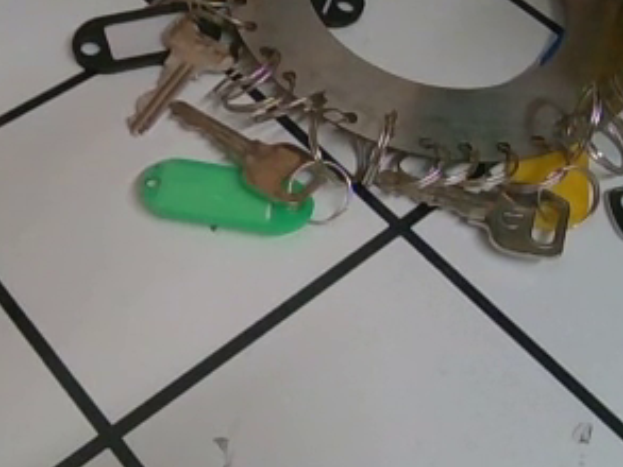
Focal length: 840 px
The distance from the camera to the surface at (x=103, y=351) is 8.1 in.
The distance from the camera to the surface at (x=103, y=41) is 10.4 in.
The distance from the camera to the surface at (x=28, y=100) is 9.8 in.
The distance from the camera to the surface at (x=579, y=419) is 8.6 in.
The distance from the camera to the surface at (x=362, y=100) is 10.3 in.
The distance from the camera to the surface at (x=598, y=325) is 9.2 in.
